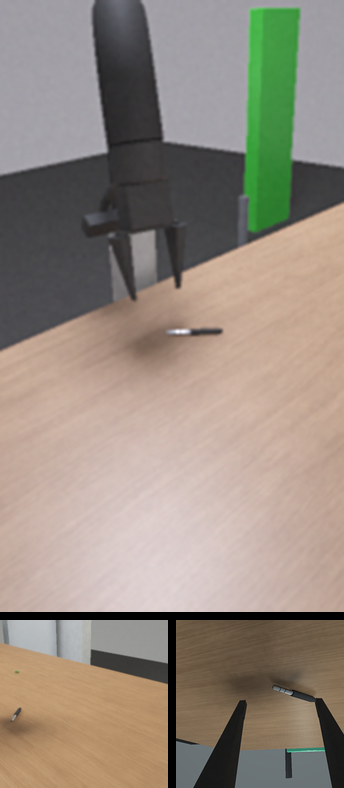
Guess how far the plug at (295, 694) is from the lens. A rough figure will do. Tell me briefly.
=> Maybe 7 inches.
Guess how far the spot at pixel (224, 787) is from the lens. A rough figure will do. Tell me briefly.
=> Maybe 3 inches.
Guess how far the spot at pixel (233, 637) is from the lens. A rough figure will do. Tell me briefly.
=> Maybe 5 inches.
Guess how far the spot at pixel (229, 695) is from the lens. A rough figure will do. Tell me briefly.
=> Maybe 9 inches.
